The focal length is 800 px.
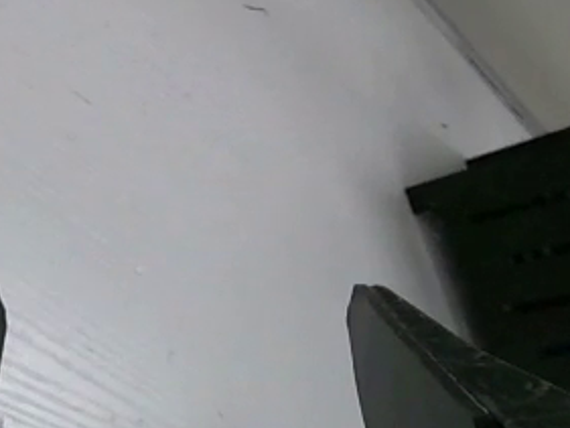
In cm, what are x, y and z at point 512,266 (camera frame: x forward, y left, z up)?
(51.0, -14.0, -3.3)

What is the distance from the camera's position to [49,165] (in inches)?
12.90

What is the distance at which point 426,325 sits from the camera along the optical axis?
4.76 inches

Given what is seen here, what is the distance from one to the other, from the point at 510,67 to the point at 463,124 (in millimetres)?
135

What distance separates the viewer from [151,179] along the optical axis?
1.213ft

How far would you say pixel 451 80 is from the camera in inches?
25.07

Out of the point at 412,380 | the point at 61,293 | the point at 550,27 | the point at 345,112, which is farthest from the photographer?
the point at 550,27

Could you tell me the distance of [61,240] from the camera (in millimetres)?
323

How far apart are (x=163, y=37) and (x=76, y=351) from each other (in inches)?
6.71

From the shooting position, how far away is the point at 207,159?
0.403m

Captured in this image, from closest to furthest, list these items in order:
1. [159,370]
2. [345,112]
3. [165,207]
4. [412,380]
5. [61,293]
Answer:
[412,380]
[61,293]
[159,370]
[165,207]
[345,112]

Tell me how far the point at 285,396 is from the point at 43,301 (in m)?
0.146

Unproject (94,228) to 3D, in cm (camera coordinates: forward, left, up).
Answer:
(33.7, 8.3, -0.6)

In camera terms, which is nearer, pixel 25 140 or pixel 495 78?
pixel 25 140

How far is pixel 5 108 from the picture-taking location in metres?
0.318

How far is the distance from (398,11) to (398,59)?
4.5cm

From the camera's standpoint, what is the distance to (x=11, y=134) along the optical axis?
0.317 metres

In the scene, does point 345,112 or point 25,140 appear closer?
point 25,140

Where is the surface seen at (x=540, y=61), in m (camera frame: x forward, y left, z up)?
(0.720, -0.222, 0.134)

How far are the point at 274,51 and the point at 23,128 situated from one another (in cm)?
18.9

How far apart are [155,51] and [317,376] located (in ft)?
0.619

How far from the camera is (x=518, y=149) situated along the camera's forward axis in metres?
0.511

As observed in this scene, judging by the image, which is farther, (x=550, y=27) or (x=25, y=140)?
(x=550, y=27)
